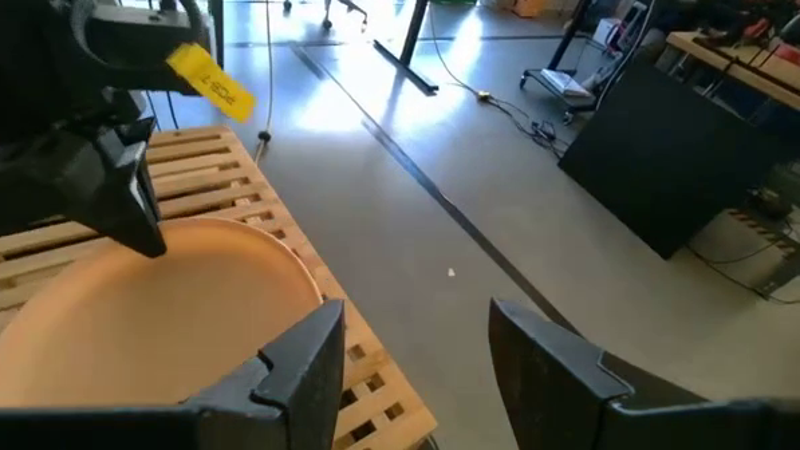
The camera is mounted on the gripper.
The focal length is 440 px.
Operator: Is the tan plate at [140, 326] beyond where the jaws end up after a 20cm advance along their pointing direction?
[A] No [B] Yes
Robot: A
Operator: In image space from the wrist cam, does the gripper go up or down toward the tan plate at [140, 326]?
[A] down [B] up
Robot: A
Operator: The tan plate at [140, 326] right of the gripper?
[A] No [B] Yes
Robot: A
